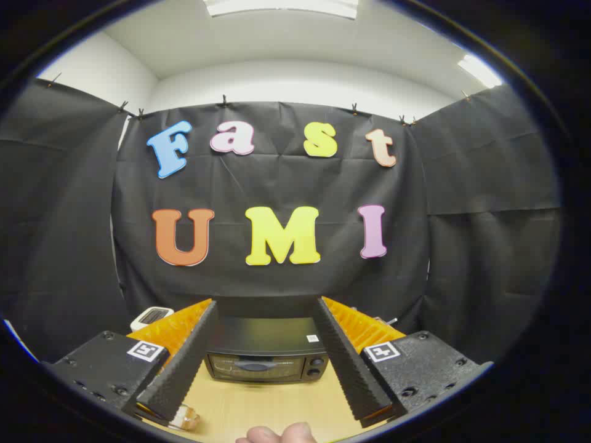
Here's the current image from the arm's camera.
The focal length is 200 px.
<question>Of the black toaster oven at (264, 357) and point (194, 110), which has the smaller depth? Tell me briefly.</question>
<answer>Looks like the black toaster oven at (264, 357).</answer>
<question>Is point (192, 129) nearer the camera than point (418, 258) is?</question>
<answer>Yes</answer>
<question>Which lies at the greater depth: point (392, 115) or point (188, 86)? Tell me briefly.</question>
<answer>point (392, 115)</answer>
<question>In this picture, how far from the camera is point (406, 331)? Roughly is fine. Answer in a sentence.</question>
<answer>It's 116 cm away.</answer>
